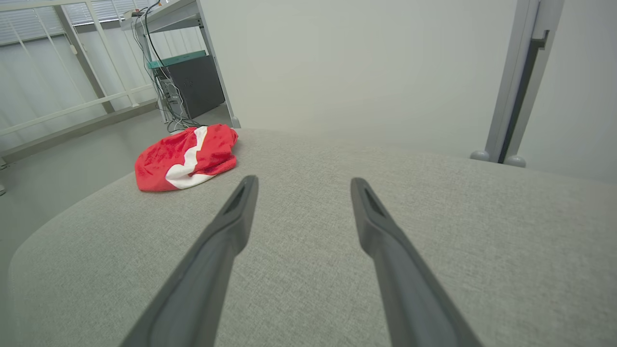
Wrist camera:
Tell me how far into the scene pixel (x=232, y=150) sits, measured from the camera. (in mm) A rough figure will do. Answer: 463 millimetres
What depth does the camera see pixel (x=238, y=52) at? (in mm) A rough figure will do. Answer: 894 millimetres
How far does the camera sit from the garment at pixel (x=185, y=156)? (in mm) A rough figure will do. Answer: 407 millimetres
The garment at pixel (x=185, y=156) to pixel (x=267, y=120), how far? (in mm) A rough figure will do. Answer: 618 millimetres
Pixel (x=315, y=332) and pixel (x=232, y=150): distance? (in mm) A rough figure will do. Answer: 369 millimetres
Report the depth value at pixel (x=315, y=332). (in mm) A rough figure will do. Answer: 163 millimetres
How much more remote from the camera is pixel (x=267, y=120) than pixel (x=494, y=289)? (in mm) A rough figure will do. Answer: 830 millimetres
